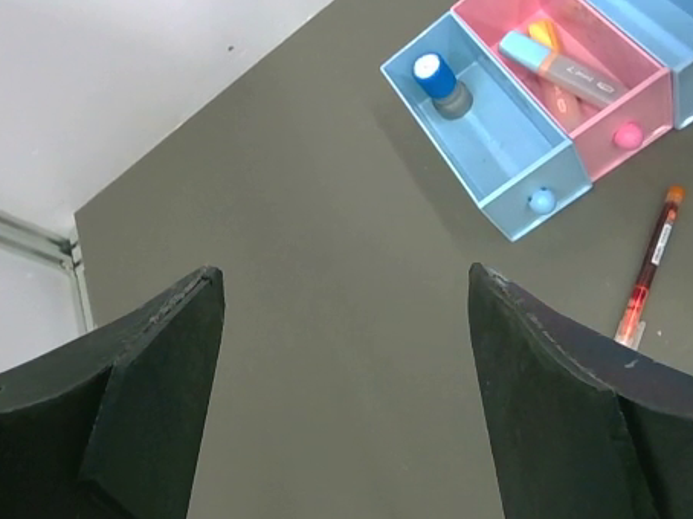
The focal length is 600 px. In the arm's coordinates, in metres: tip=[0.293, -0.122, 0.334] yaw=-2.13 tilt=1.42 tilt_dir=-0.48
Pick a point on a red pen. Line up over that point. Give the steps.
Red pen: pixel (647, 269)
Spot straight below the gripper: (569, 445)
Gap right in the picture ≈ 0.072 m
Gap up in the picture ≈ 0.106 m
Picture right, in the arm's axes = (cos(yaw), sin(yaw)) = (cos(-2.13), sin(-2.13)) = (-0.531, -0.848)
Picture up, in the arm's axes = (-sin(yaw), cos(yaw)) = (0.848, -0.531)
Move = gap right × picture right + gap up × picture up = 0.072 × (-0.531, -0.848) + 0.106 × (0.848, -0.531) = (0.052, -0.117) m
New position = tip + move = (0.293, -0.122) + (0.052, -0.117) = (0.345, -0.239) m
Length of the move = √(0.052² + (-0.117)²) = 0.128 m
Lined up before the move (within 0.02 m)? 0.128 ≥ 0.02, so no
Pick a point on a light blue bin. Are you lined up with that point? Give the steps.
Light blue bin: pixel (509, 154)
Spot straight below the gripper: (569, 445)
Gap right in the picture ≈ -0.006 m
Gap up in the picture ≈ 0.223 m
Picture right, in the arm's axes = (cos(yaw), sin(yaw)) = (cos(-2.13), sin(-2.13)) = (-0.531, -0.848)
Picture up, in the arm's axes = (-sin(yaw), cos(yaw)) = (0.848, -0.531)
Move = gap right × picture right + gap up × picture up = -0.006 × (-0.531, -0.848) + 0.223 × (0.848, -0.531) = (0.192, -0.113) m
New position = tip + move = (0.293, -0.122) + (0.192, -0.113) = (0.485, -0.235) m
Length of the move = √(0.192² + (-0.113)²) = 0.223 m
Lined up (within 0.02 m)? 0.223 ≥ 0.02, so no
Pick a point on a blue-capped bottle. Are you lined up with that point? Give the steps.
Blue-capped bottle: pixel (451, 98)
Spot straight below the gripper: (569, 445)
Gap right in the picture ≈ -0.040 m
Gap up in the picture ≈ 0.272 m
Picture right, in the arm's axes = (cos(yaw), sin(yaw)) = (cos(-2.13), sin(-2.13)) = (-0.531, -0.848)
Picture up, in the arm's axes = (-sin(yaw), cos(yaw)) = (0.848, -0.531)
Move = gap right × picture right + gap up × picture up = -0.040 × (-0.531, -0.848) + 0.272 × (0.848, -0.531) = (0.252, -0.111) m
New position = tip + move = (0.293, -0.122) + (0.252, -0.111) = (0.545, -0.233) m
Length of the move = √(0.252² + (-0.111)²) = 0.275 m
Lined up (within 0.02 m)? 0.275 ≥ 0.02, so no
